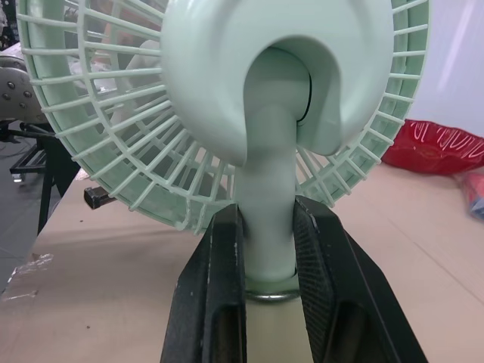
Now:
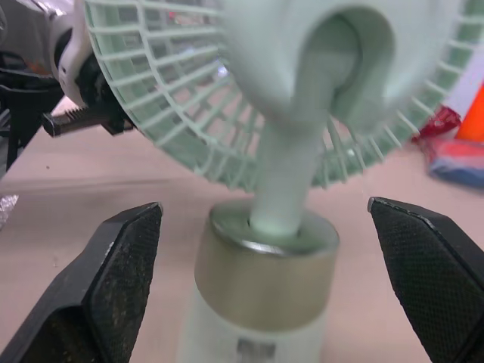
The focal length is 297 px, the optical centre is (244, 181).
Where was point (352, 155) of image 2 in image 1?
moved
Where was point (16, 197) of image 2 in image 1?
[51, 254]
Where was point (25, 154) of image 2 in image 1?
[60, 206]
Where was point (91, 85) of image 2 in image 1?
hidden
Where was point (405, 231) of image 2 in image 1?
on the gripper
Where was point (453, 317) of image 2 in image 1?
on the gripper
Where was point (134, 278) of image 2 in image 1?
on the gripper
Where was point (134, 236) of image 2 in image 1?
on the gripper
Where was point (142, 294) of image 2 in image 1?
on the gripper
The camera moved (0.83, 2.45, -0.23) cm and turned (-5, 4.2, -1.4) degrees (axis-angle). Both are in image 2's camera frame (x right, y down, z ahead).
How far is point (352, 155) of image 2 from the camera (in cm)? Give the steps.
Same point in image 1: it moved, so can't triangulate
Estimated depth ≈ 11.4 cm
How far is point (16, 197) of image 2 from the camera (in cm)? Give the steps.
Same point in image 1: (51, 254)
Lens distortion: small
Corrected for the turn = (51, 254) rotated by (5, -4.2, 1.4) degrees = (21, 225)
Disparity in y = 225 − 197 = 28 px
Pixels from centre = 225 − 181 = 44 px
Depth = (focal length × move down − pixels from centre × move ahead) ÷ disparity = (297 × 2.45 − 44 × (-0.23)) ÷ 28 = (727.65 − (-10.12)) ÷ 28 = 737.77 ÷ 28 = 26.3 cm
